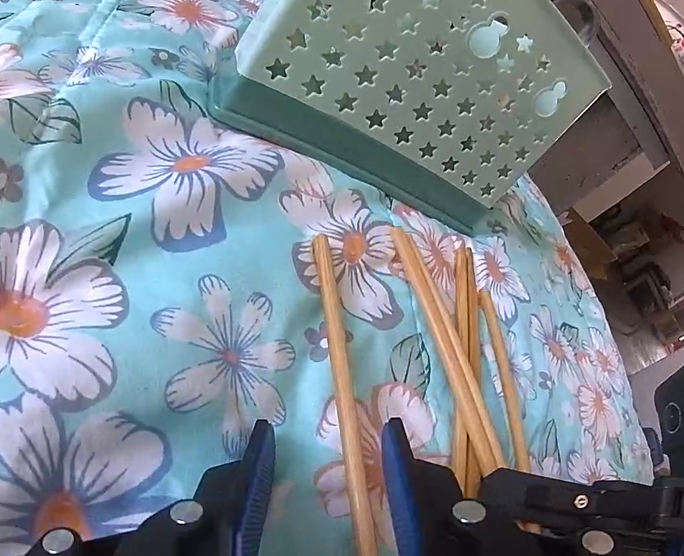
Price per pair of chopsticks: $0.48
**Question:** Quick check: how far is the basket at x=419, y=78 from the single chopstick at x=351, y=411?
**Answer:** Roughly 15.7 cm

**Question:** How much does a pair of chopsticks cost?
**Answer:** A pair of chopsticks costs $0.48.

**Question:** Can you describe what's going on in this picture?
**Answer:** Several thin wooden sticks that look like chopsticks lie on a teal fabric printed with large flowers. A pale green container with cut-out patterns sits behind them, and dark gripper fingers reach in from the bottom edge. Part of a cluttered room is visible on the right.

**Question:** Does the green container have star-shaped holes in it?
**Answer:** Yes, it does.

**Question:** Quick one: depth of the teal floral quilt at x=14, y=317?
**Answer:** Roughly 9.0 cm

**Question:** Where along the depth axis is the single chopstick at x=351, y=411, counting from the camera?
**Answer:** Roughly 13.7 cm

